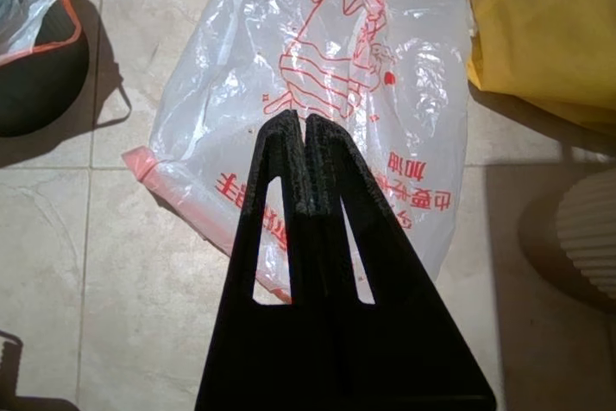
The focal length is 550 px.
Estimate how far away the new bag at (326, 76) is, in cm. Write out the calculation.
True size ~ 32.7 cm
Edge pixels: (205, 9), (464, 154)
Apparent size = sqrt((464 - 205)**2 + (154 - 9)**2) = 297 px
Distance from the camera = focal length * true size / apparent size = 550 * 32.7 / 297 = 60.6 cm
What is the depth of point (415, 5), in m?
0.627
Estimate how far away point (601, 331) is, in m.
0.647
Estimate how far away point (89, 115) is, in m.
0.693
